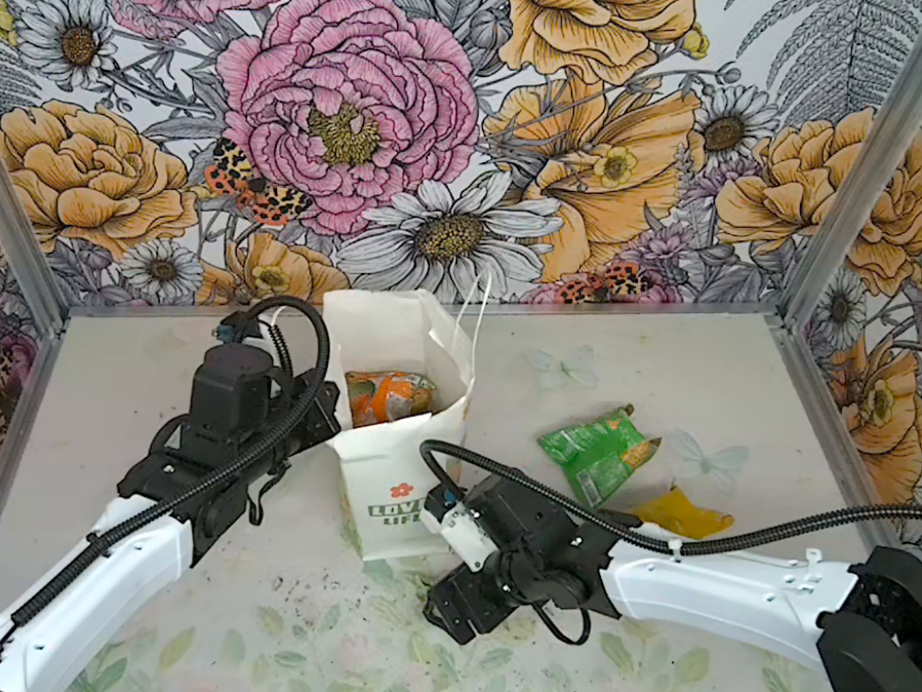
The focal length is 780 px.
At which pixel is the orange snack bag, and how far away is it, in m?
(373, 397), 0.962 m
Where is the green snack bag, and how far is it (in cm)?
(604, 456), 100.4 cm
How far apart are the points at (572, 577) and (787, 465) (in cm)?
57.9
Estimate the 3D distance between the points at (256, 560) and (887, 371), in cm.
88.0
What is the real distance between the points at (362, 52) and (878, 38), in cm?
62.6
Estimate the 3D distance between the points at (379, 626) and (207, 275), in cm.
61.6
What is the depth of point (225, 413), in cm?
61.3
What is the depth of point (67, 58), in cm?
95.7
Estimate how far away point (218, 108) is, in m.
1.009
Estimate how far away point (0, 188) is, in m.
1.071
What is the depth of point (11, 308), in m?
1.163
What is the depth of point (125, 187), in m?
1.102
